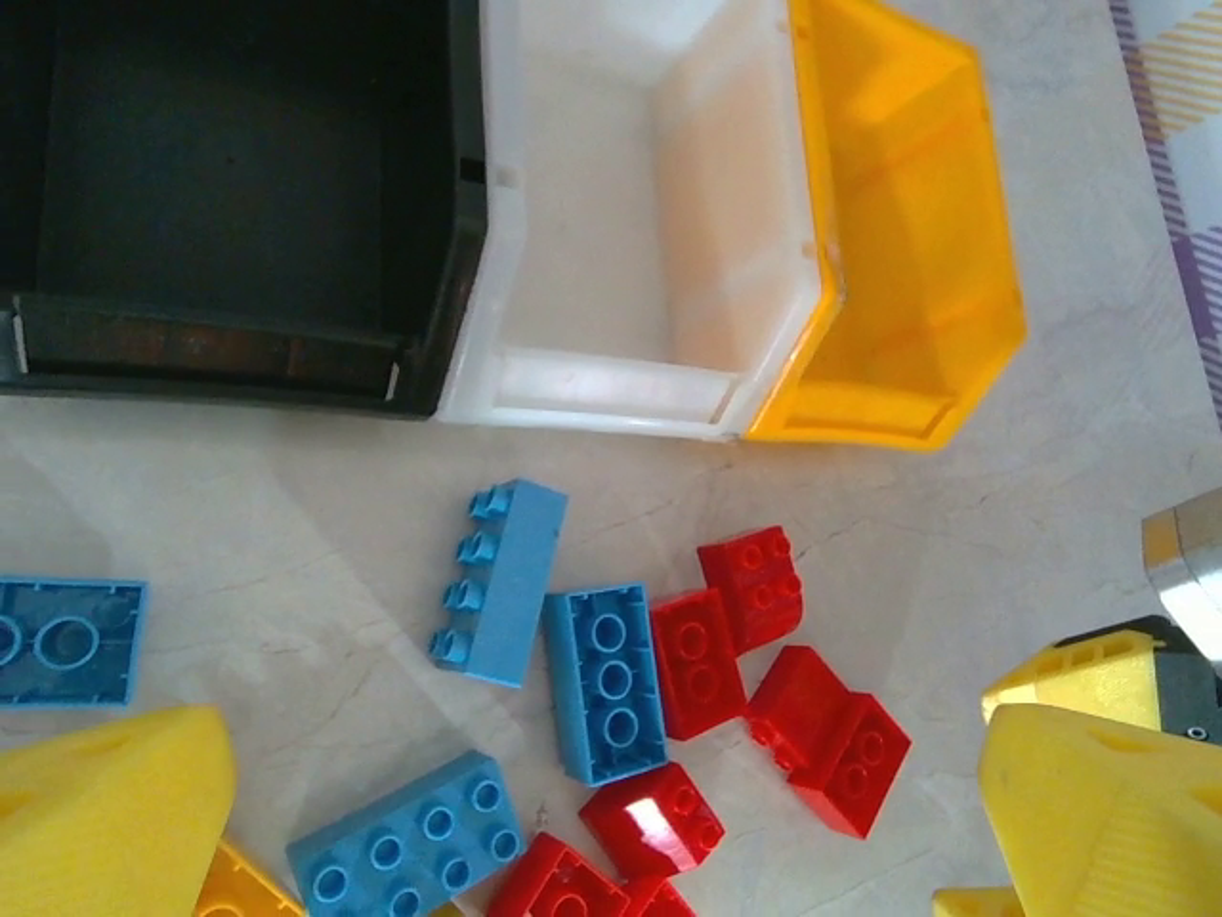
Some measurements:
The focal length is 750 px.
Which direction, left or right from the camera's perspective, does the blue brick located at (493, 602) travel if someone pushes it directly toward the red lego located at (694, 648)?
right
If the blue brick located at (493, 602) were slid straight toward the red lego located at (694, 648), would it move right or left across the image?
right
